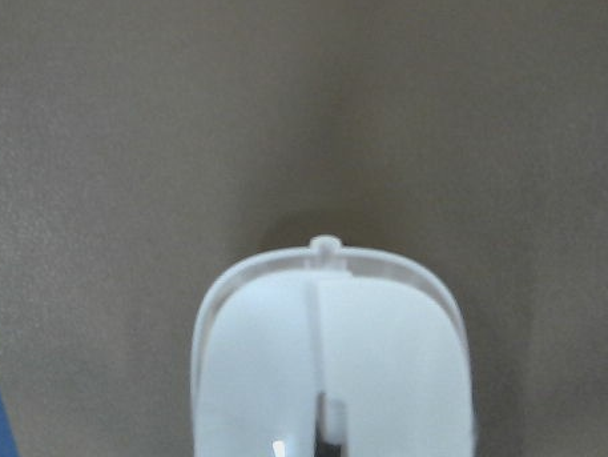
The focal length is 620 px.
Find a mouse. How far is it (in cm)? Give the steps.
Location: (329, 365)
Edge pixels: (192, 356), (468, 356)
Span in the image = 468 - 192 = 276 px
Physical span ≈ 6.4 cm
Depth = focal length * physical span / span in the image = 620 * 6.4 / 276 = 14.4 cm
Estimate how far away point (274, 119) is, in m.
0.131
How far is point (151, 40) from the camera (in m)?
0.126
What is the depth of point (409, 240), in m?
0.140
